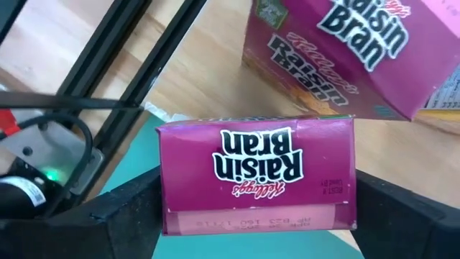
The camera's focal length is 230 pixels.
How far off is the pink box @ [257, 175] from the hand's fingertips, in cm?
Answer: 3.2 cm
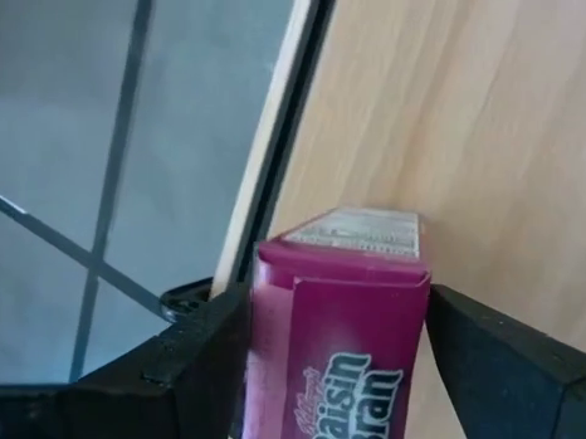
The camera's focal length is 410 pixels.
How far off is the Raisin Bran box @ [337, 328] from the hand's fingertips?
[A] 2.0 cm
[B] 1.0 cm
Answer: [A] 2.0 cm
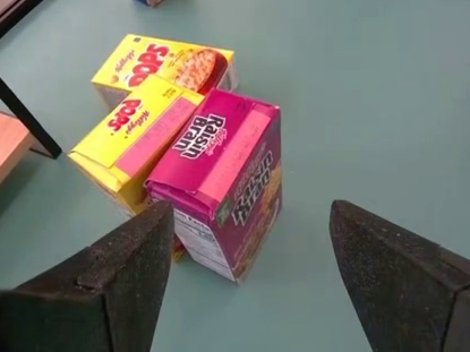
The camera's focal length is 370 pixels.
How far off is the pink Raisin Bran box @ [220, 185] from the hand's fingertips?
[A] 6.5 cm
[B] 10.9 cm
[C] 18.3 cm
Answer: [A] 6.5 cm
